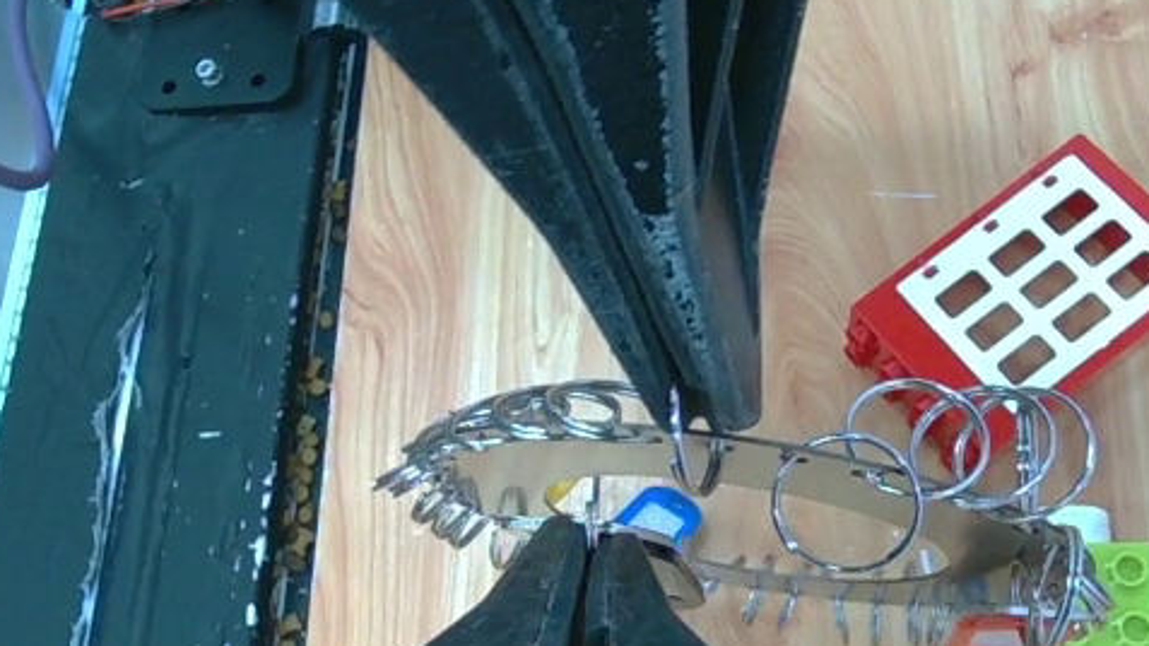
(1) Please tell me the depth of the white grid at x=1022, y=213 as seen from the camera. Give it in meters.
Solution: 0.327
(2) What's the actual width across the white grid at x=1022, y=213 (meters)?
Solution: 0.072
